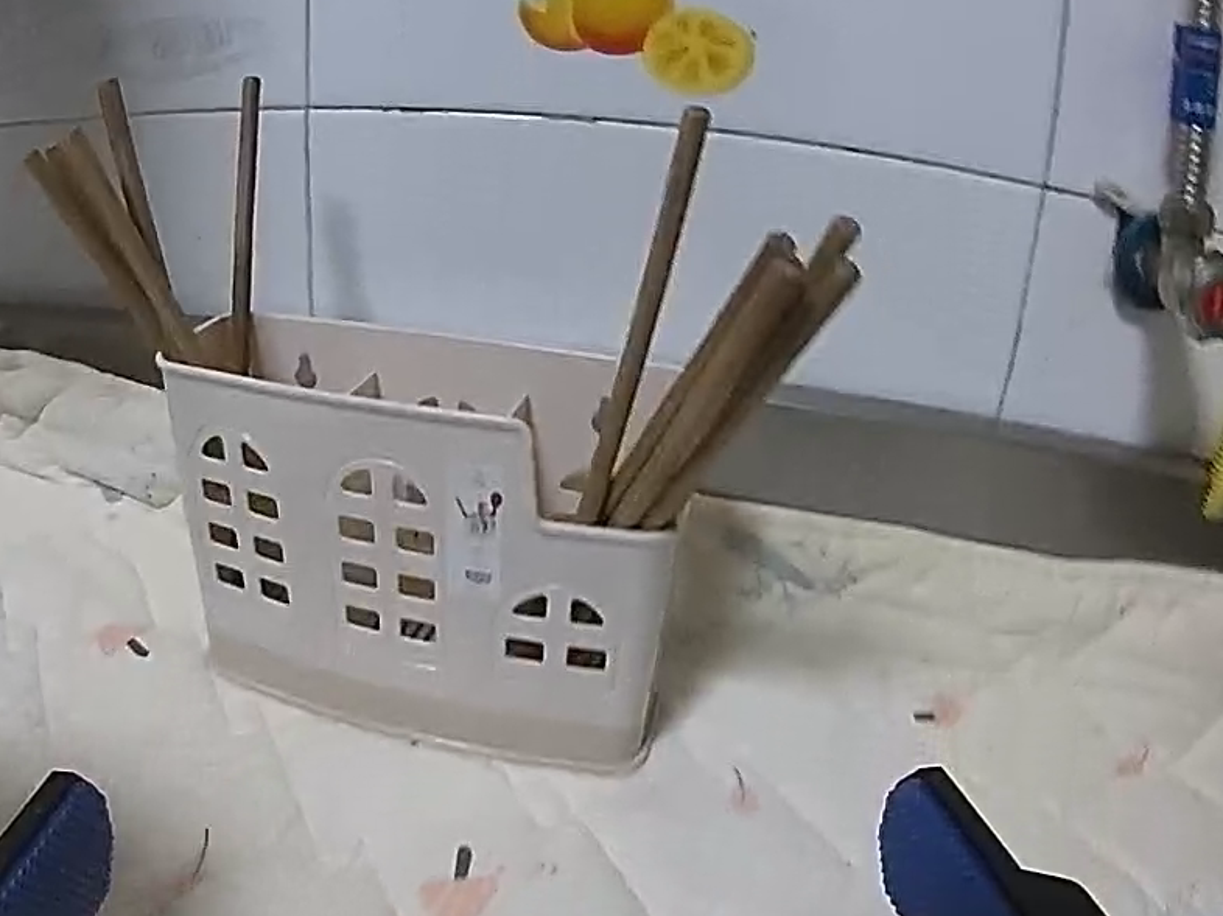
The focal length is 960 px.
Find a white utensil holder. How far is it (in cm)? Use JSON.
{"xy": [375, 482], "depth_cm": 32.0}
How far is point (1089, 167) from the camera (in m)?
0.329
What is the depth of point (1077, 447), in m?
0.371
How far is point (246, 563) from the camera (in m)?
0.363
